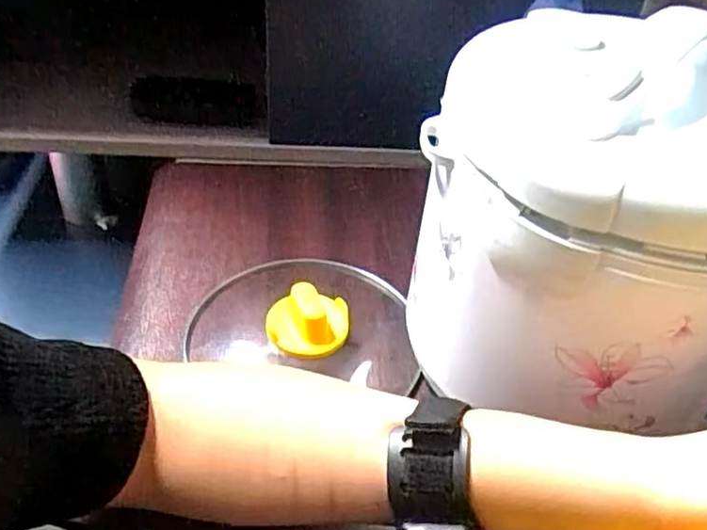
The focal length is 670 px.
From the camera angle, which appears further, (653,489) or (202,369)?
(202,369)

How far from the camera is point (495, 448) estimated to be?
0.282 meters

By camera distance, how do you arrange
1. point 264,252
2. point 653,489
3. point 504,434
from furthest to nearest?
point 264,252 > point 504,434 > point 653,489

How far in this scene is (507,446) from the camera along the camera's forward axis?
0.282 metres

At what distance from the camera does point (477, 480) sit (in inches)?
11.00

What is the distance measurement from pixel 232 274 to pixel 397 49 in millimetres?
266

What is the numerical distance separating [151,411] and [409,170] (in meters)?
0.394

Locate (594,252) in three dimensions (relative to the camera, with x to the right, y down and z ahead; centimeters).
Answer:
(10.1, -0.5, 27.8)

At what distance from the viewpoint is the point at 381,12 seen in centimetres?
56.2

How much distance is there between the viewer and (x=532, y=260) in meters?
0.300

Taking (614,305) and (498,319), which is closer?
(614,305)

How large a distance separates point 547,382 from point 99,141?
46.6cm

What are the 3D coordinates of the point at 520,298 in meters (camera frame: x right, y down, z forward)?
(0.082, 0.017, 0.325)

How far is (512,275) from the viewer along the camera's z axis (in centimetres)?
31.6

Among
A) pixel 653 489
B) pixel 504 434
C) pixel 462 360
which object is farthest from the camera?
pixel 462 360

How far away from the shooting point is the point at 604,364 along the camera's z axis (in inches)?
12.24

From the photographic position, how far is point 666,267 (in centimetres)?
27.2

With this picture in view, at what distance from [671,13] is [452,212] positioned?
138mm

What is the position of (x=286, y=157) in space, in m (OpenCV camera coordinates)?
(-0.062, -0.100, 0.632)

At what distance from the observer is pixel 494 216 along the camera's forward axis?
0.302 meters

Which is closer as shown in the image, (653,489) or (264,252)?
(653,489)

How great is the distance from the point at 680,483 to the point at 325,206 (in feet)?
1.307

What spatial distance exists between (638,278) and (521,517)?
11.4cm
